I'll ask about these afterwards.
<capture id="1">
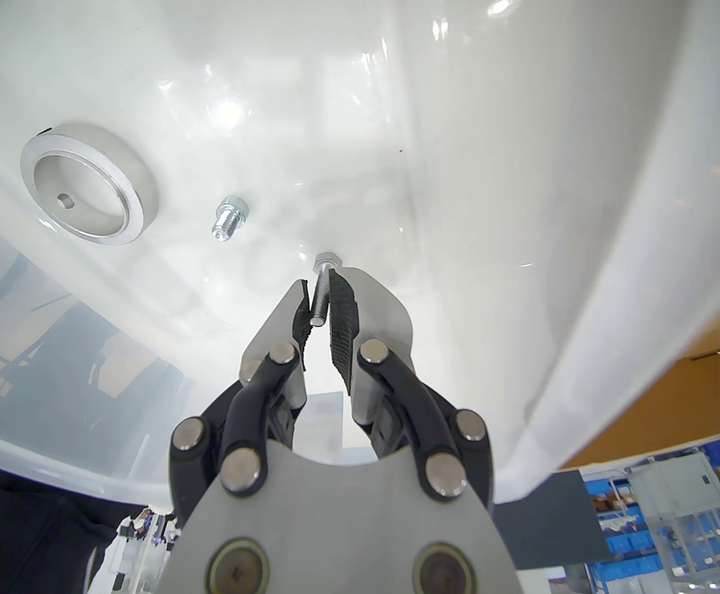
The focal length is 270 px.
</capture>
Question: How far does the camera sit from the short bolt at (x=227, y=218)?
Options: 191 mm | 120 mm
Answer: 120 mm

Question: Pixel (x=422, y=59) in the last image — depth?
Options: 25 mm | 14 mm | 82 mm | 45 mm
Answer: 82 mm

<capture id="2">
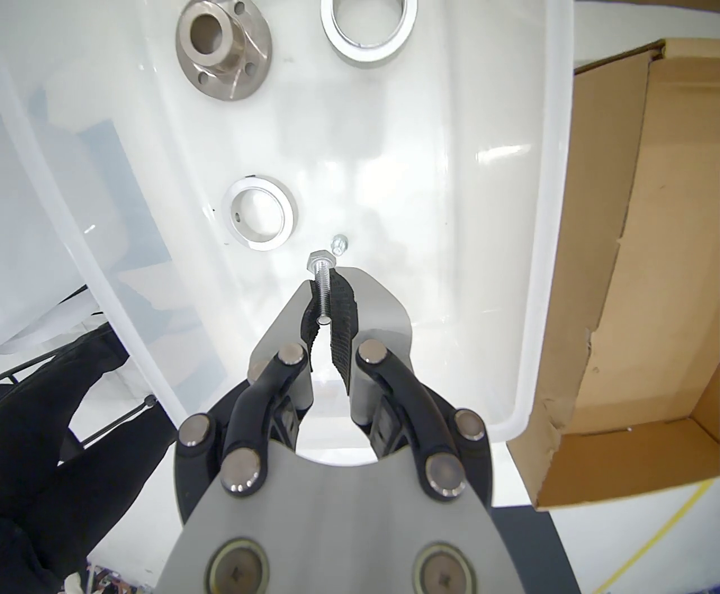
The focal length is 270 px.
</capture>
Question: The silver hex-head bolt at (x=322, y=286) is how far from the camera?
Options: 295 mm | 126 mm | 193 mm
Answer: 126 mm

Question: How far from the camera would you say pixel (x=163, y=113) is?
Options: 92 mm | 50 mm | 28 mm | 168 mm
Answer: 168 mm

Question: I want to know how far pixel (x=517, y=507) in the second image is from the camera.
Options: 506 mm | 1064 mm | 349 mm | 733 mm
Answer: 349 mm

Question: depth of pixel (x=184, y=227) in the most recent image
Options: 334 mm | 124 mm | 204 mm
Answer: 204 mm

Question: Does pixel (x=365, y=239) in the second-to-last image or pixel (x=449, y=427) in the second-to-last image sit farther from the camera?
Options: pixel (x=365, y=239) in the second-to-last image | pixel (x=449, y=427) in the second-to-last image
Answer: pixel (x=365, y=239) in the second-to-last image

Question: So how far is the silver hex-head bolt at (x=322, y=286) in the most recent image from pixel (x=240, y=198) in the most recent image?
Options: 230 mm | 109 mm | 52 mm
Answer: 109 mm

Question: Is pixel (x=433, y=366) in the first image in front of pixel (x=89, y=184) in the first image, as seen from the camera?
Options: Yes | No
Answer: No

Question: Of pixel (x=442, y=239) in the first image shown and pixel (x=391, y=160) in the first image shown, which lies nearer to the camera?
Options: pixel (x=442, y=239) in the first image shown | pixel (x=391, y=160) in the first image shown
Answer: pixel (x=391, y=160) in the first image shown

